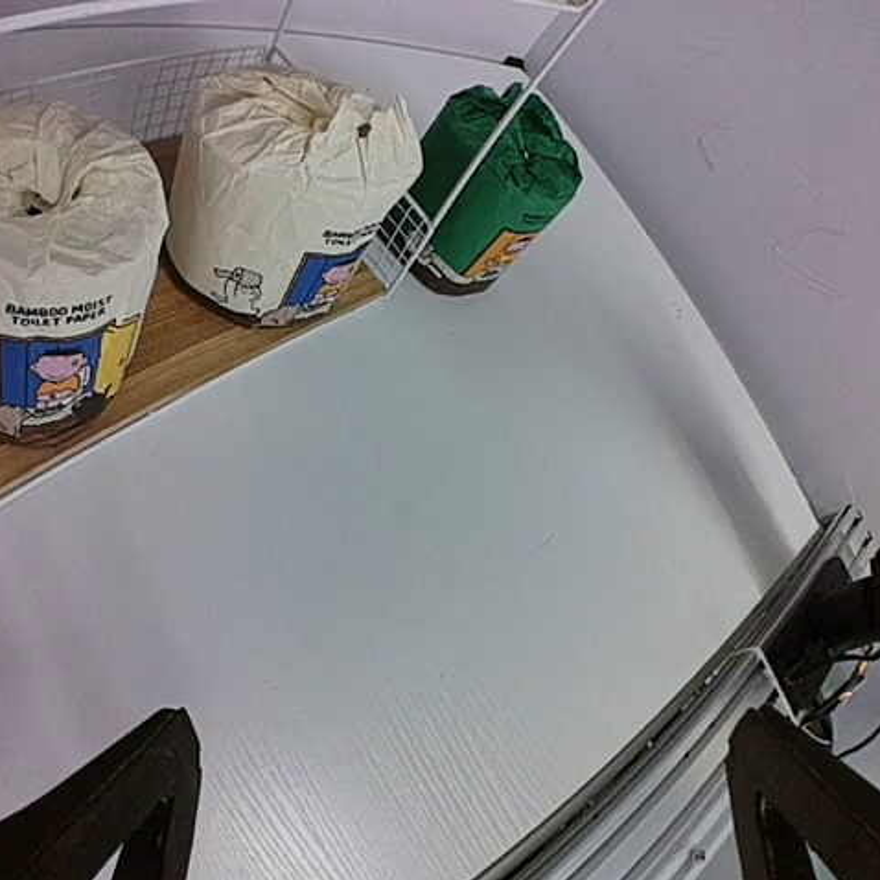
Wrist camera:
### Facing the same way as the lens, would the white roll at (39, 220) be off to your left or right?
Left

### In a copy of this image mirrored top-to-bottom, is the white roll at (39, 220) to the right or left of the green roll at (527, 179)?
Left

